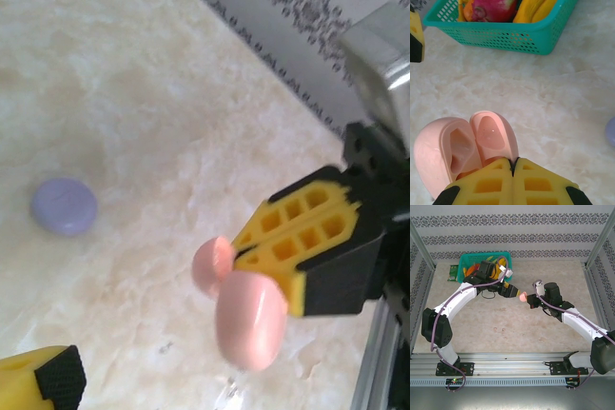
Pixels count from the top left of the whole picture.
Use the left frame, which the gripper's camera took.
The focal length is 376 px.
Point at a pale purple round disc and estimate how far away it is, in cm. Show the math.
Location: (65, 205)
Edges: (52, 231), (77, 180)
Span in the image = √((77 - 52)² + (231 - 180)²) = 57 px
Real span ≈ 4.8 cm
Distance = focal length × real span / span in the image = 376 × 4.8 / 57 = 31.7 cm
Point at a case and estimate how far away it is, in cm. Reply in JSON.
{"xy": [251, 319], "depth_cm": 13.6}
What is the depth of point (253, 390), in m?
0.354
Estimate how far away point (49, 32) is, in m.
0.377
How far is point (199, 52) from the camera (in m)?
0.500
